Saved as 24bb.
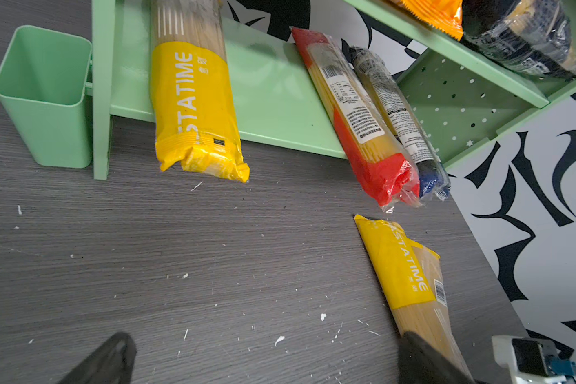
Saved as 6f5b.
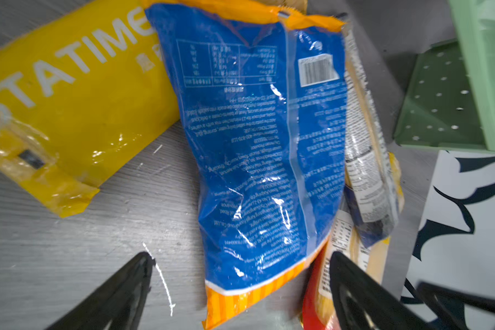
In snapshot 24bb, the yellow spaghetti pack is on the left.
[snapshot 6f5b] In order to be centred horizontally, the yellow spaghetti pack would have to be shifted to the right.
